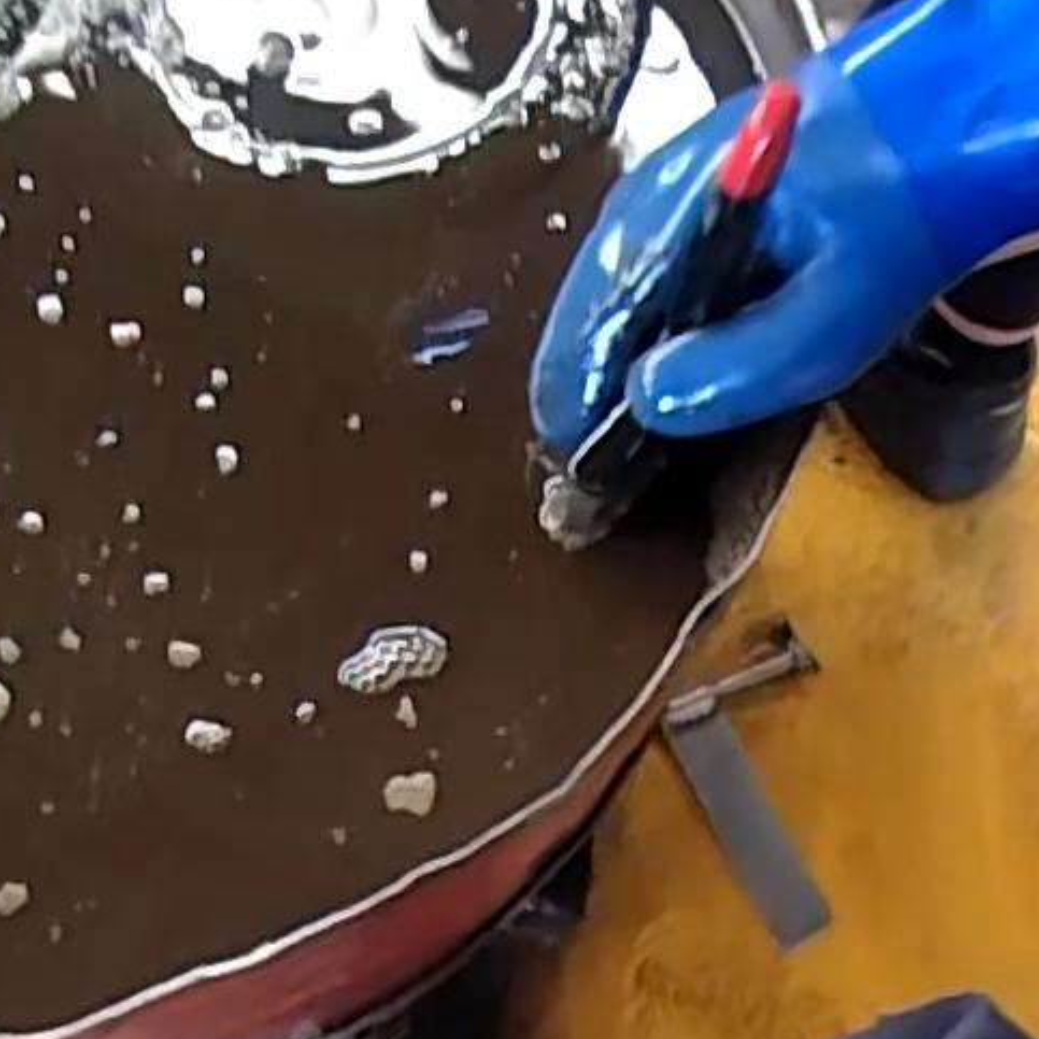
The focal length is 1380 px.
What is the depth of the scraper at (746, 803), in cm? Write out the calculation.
Edges: (695, 685), (825, 929)
Physical size ≈ 15.2 cm
Apparent size = √((825 − 695)² + (929 − 685)²) = 276 px
Depth = focal length × physical size ÷ apparent size = 1380 × 15.2 ÷ 276 = 76.0 cm
